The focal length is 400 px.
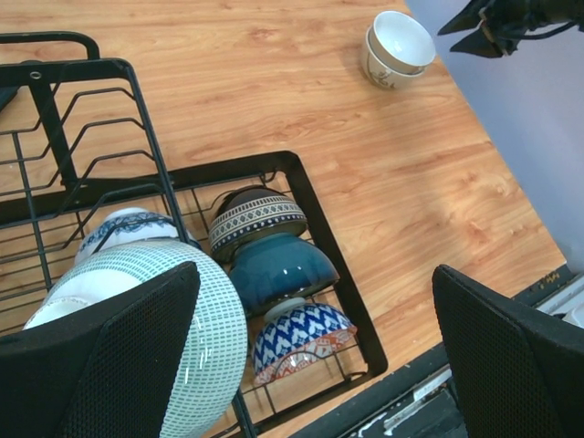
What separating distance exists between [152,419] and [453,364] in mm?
93

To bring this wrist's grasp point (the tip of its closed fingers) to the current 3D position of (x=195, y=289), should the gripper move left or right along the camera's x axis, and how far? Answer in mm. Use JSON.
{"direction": "left", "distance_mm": 44}

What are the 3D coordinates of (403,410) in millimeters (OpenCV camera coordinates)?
(140, 239, 480)

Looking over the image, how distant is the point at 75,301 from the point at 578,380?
0.572ft

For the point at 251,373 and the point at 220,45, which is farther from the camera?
the point at 220,45

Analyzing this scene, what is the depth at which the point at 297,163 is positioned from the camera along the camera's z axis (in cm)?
49.9

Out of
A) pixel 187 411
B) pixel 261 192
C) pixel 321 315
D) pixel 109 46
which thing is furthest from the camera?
pixel 109 46

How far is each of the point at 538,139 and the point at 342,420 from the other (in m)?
0.61

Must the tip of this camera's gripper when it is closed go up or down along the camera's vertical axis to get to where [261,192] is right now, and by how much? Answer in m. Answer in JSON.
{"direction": "up", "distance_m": 0.049}

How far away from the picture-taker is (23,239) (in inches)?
16.76

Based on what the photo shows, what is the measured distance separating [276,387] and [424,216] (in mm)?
341

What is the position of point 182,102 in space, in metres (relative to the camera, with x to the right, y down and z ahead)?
(-0.152, -0.161, 0.556)

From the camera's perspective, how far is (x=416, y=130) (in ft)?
2.23

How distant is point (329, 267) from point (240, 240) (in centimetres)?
9.3

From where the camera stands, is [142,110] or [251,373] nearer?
[142,110]

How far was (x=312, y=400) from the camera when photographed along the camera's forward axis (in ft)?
1.38

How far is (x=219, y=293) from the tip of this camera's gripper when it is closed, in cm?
6.9

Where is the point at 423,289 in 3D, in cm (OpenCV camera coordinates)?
(19.0, 10.2, 55.7)

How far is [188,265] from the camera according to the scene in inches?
5.68

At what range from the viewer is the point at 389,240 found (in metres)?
0.57

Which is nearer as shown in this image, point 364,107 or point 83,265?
point 83,265

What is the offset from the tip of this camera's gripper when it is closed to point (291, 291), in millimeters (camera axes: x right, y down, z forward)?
(-8, 45, 207)

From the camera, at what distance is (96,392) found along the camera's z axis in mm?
85

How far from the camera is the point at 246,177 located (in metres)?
0.51

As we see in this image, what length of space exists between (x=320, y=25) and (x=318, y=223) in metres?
0.42

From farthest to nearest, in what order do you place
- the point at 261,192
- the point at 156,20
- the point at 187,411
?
the point at 156,20 → the point at 261,192 → the point at 187,411

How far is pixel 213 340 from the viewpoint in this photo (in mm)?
188
